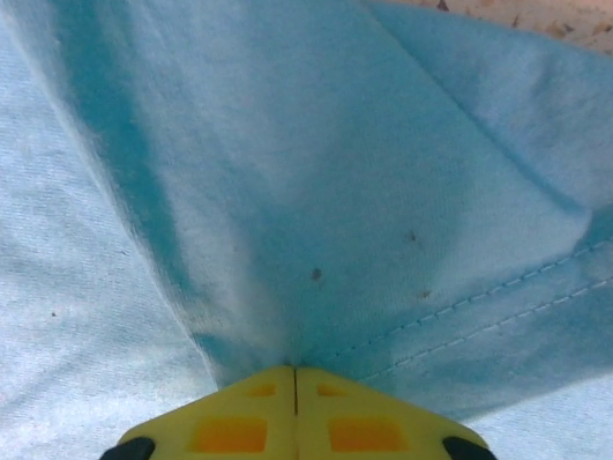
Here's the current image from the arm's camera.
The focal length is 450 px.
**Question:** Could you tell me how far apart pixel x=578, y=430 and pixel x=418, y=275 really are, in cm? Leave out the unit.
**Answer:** 5.2

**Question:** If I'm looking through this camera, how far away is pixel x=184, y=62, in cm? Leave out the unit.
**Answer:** 7.6

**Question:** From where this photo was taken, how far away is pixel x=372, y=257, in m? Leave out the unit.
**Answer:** 0.087

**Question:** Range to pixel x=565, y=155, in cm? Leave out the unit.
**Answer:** 8.4

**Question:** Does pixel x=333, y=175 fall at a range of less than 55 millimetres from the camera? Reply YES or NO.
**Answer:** NO.

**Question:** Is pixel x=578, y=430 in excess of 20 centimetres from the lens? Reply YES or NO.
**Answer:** NO.

